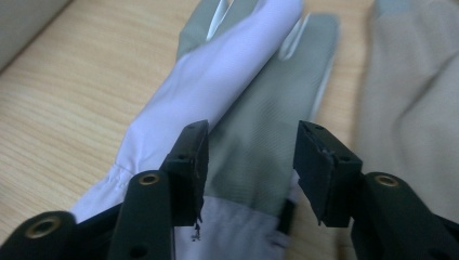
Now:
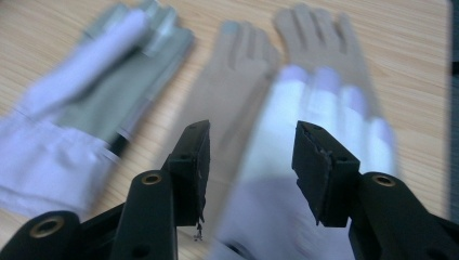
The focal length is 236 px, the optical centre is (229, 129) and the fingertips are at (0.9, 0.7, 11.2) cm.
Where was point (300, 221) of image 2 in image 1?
out of view
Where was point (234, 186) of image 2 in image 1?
out of view
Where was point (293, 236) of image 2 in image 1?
out of view
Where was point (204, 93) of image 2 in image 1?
[384, 110]
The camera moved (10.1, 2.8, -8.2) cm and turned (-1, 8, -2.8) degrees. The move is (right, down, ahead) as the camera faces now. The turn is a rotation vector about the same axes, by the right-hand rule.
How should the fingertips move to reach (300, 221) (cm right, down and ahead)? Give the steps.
Match in image 1: out of view, so can't triangulate
Depth by eye ≈ 15.0 cm
Right of the camera = (x - centre x) × depth / focal length = (300 - 229) × 15.0 / 236 = 4.5 cm
Down from the camera = (y - centre y) × depth / focal length = (221 - 129) × 15.0 / 236 = 5.8 cm
Offset = (right, down, depth) - fingertips = (4.5, 5.8, 15.0) - (0.9, 0.7, 11.2) = (3.6, 5.1, 3.8) cm
Is that point where the fingertips would close? no
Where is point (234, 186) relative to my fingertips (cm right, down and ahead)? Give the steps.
Match in image 1: out of view, so can't triangulate
Depth by eye ≈ 16.6 cm
Right of the camera = (x - centre x) × depth / focal length = (234 - 229) × 16.6 / 236 = 0.4 cm
Down from the camera = (y - centre y) × depth / focal length = (186 - 129) × 16.6 / 236 = 4.0 cm
Offset = (right, down, depth) - fingertips = (0.4, 4.0, 16.6) - (0.9, 0.7, 11.2) = (-0.5, 3.3, 5.4) cm
Is that point where the fingertips would close? no
